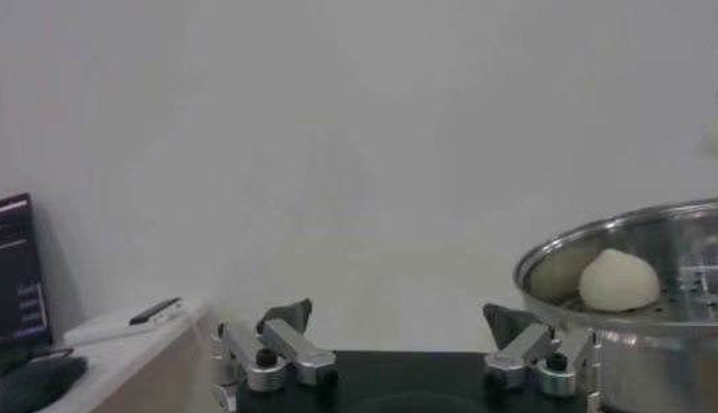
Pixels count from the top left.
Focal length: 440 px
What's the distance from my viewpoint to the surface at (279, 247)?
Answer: About 72.7 cm
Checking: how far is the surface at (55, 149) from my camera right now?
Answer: About 75.6 cm
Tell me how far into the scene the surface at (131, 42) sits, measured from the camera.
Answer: About 71.6 cm
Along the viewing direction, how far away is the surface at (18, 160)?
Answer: About 76.6 cm
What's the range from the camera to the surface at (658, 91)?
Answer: About 60.9 cm
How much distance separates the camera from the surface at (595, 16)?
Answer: About 60.8 cm
